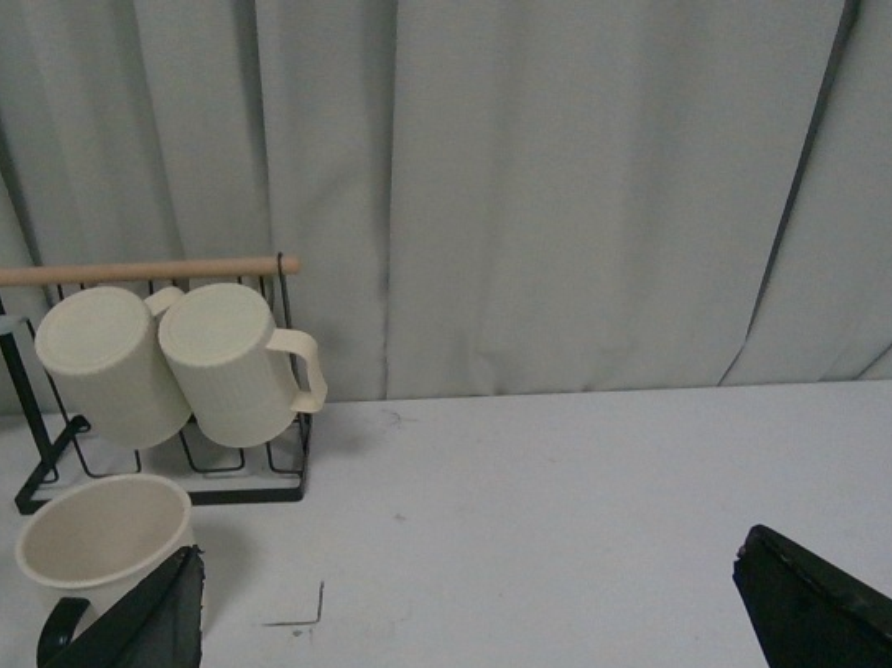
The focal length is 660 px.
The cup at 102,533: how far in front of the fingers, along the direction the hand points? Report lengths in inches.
about 9.3 inches
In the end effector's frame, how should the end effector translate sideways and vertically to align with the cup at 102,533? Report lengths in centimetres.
18.9 centimetres left / 20.7 centimetres down
